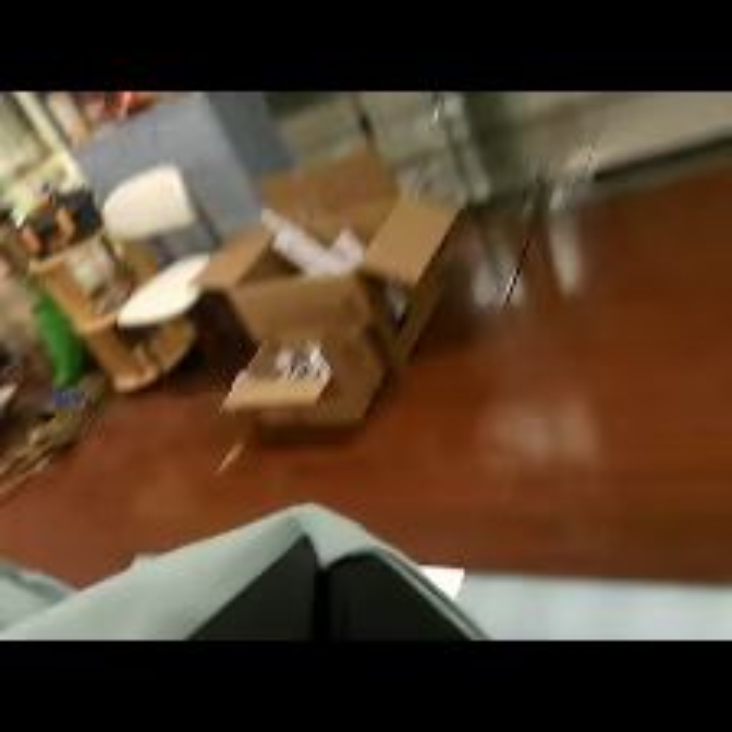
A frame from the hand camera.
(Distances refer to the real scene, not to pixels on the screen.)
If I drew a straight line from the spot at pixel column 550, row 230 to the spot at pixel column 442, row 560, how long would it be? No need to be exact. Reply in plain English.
Best guess: 64 centimetres.
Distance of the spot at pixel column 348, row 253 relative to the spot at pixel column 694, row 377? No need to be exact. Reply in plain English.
They're about 51 centimetres apart.
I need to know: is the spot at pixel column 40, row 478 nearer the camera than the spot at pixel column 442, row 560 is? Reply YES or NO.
NO.
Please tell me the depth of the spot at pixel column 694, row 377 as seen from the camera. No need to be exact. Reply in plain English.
Its depth is about 85 centimetres.
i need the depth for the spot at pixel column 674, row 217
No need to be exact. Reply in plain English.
About 109 centimetres.
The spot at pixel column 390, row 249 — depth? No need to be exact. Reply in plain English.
Maybe 104 centimetres.
